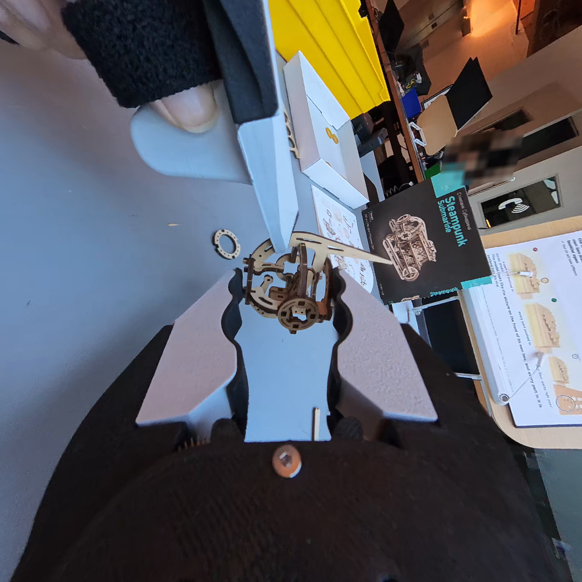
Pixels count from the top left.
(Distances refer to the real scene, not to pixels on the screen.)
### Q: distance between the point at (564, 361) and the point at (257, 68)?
They're about 54.7 centimeters apart.

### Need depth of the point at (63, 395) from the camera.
Roughly 11.1 centimeters.

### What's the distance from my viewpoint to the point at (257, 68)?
Looks like 6.8 centimeters.

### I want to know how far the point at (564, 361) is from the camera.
About 36.9 centimeters from the camera.

